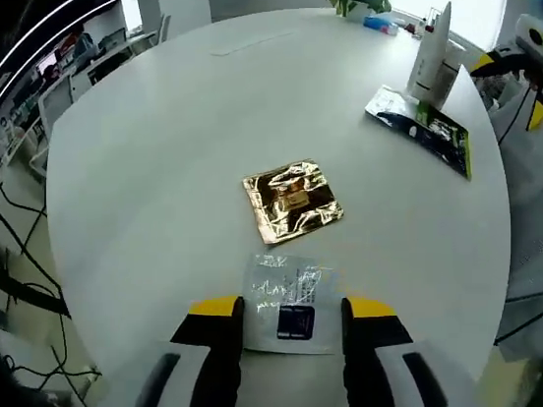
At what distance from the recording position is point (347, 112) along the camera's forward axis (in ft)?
0.71

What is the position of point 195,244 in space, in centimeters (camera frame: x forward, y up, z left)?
(14.7, -3.0, 5.7)

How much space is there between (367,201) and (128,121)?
34.7 centimetres

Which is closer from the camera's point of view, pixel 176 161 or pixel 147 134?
pixel 176 161

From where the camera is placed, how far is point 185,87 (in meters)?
0.28

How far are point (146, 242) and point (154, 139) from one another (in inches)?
5.33

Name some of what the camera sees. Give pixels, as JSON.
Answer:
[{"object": "clear sachet", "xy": [285, 302]}]

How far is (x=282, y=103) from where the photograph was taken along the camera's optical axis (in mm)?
231

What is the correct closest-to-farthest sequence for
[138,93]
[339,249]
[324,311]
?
[324,311] < [339,249] < [138,93]

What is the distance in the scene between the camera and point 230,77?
0.29 metres

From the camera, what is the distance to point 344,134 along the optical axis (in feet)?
0.65

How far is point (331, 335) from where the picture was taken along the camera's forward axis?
107 mm

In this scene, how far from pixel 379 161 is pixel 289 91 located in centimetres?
15.1

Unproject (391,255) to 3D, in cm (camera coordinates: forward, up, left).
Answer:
(13.1, -3.8, -8.7)

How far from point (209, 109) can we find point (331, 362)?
283 millimetres

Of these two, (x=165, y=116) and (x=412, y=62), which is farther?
(x=412, y=62)

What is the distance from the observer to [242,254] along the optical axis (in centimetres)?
14.1

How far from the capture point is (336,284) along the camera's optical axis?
12.4 cm
